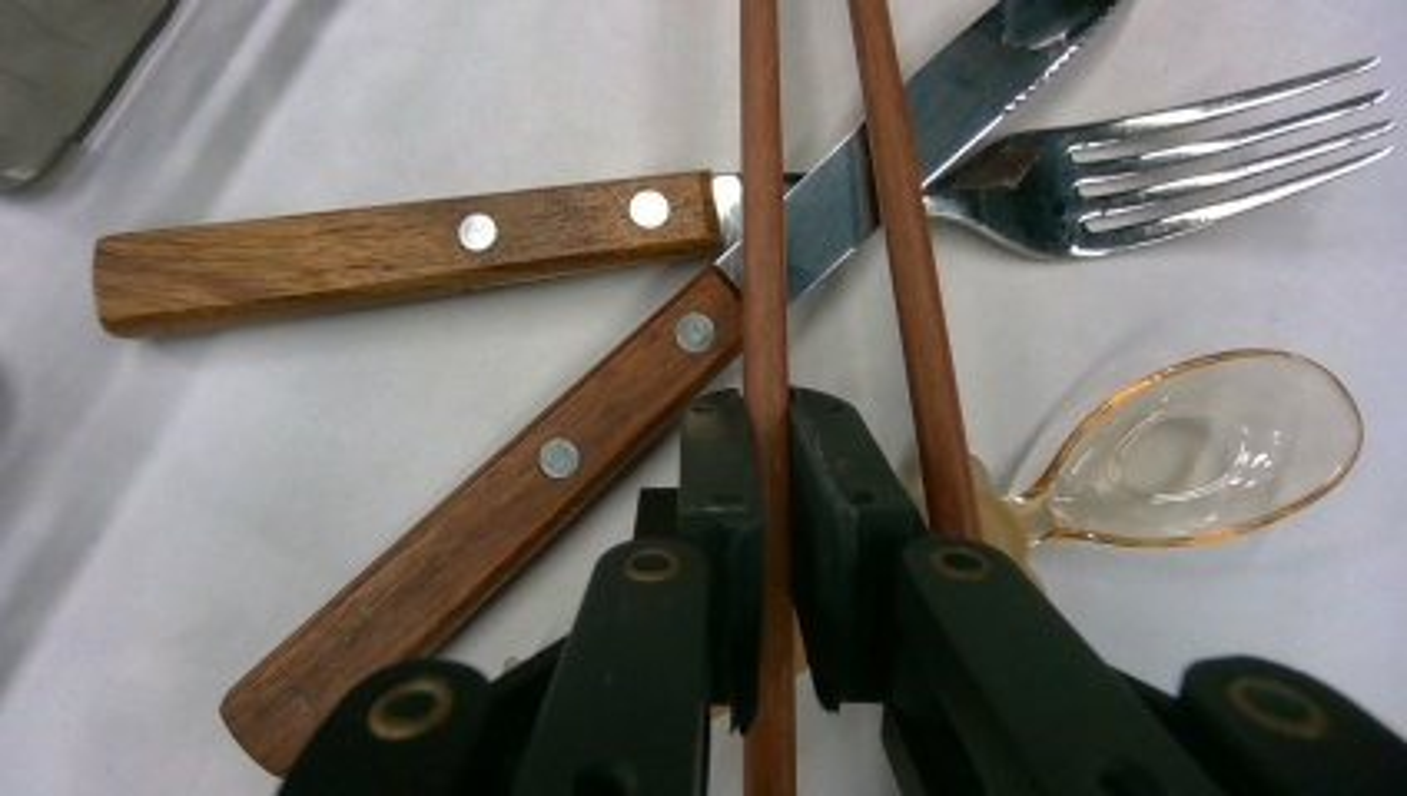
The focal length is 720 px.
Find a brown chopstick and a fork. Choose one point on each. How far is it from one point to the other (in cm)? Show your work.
Brown chopstick: pixel (950, 495), depth ≈ 8.7 cm
Fork: pixel (1036, 194), depth ≈ 12.4 cm
Difference in the image plane ≈ 5.5 cm
Depth difference = 12.4 - 8.7 = 3.7 cm
Distance = √(difference in the image plane² + depth difference²) = √(5.5² + 3.7²) = 6.6 cm
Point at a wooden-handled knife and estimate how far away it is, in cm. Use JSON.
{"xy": [482, 535], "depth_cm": 10.5}
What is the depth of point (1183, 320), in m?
0.125
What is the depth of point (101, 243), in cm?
11.1
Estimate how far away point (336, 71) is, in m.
0.127
